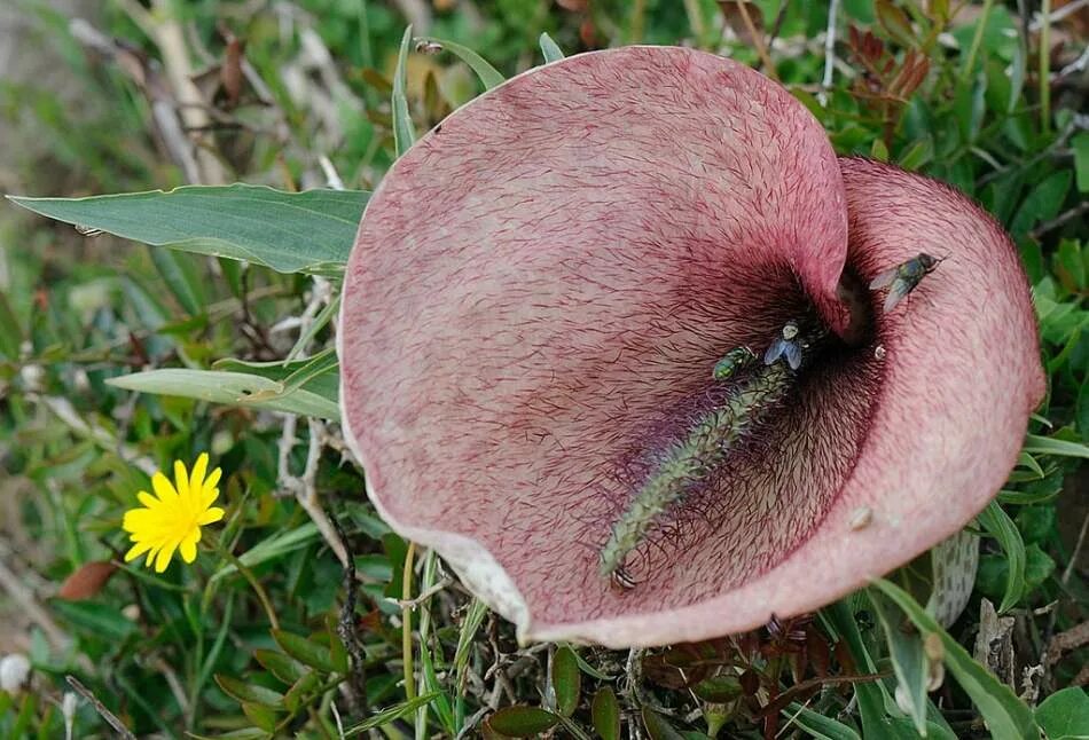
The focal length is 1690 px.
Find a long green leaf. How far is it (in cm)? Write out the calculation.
Pixel: (228, 221)
Opposite edges: (12, 197), (355, 228)
Size in pixels = √((355 - 12)² + (228 - 197)²) = 344 px
Actual size ≈ 6.6 cm
Distance = focal length × actual size / size in pixels = 1690 × 6.6 / 344 = 32.4 cm
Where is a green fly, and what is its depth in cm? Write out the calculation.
Pixel: (905, 277)
Opposite edges: (882, 309), (935, 257)
Size in pixels = √((935 - 882)² + (309 - 257)²) = 74 px
Actual size ≈ 1.2 cm
Distance = focal length × actual size / size in pixels = 1690 × 1.2 / 74 = 27.4 cm
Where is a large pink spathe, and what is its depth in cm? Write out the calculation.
Pixel: (626, 333)
Opposite edges: (345, 305), (1039, 396)
Size in pixels = √((1039 - 345)² + (396 - 305)²) = 700 px
Actual size ≈ 12.0 cm
Distance = focal length × actual size / size in pixels = 1690 × 12.0 / 700 = 29.0 cm
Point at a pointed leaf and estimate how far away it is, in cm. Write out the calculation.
Pixel: (228, 390)
Opposite edges: (107, 380), (338, 408)
Size in pixels = √((338 - 107)² + (408 - 380)²) = 233 px
Actual size ≈ 4.4 cm
Distance = focal length × actual size / size in pixels = 1690 × 4.4 / 233 = 31.9 cm
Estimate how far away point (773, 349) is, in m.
0.315
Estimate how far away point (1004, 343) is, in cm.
26.1
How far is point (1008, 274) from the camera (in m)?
0.270
